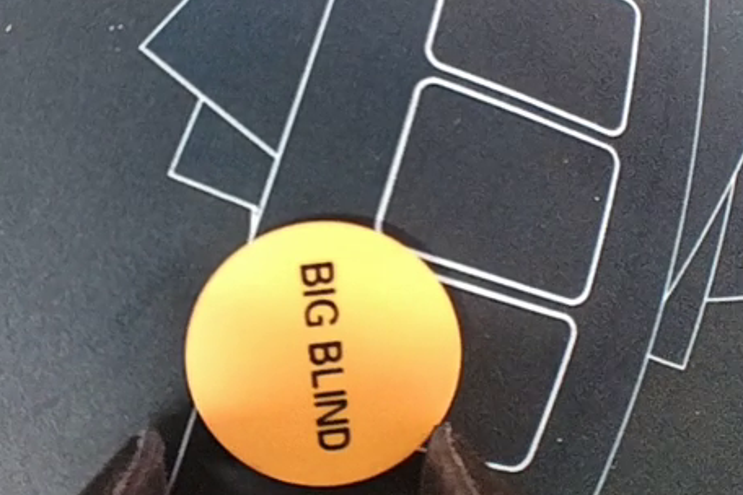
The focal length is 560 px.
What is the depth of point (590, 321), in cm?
9.8
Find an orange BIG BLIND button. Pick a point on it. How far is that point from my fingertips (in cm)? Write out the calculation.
Where the fingertips would meet: pixel (295, 463), depth: about 9.4 cm
Orange BIG BLIND button: pixel (325, 341), depth: about 9.5 cm
Forward = object depth - fingertip depth = 9.5 - 9.4 = 0.1 cm
Right of the fingertips: about 0.5 cm
Down from the fingertips: about -2.4 cm
Distance = sqrt(forward^2 + right^2 + down^2) = sqrt(0.1^2 + 0.5^2 + (-2.4)^2) = 2.5 cm
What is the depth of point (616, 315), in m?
0.098
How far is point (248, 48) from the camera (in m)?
0.103
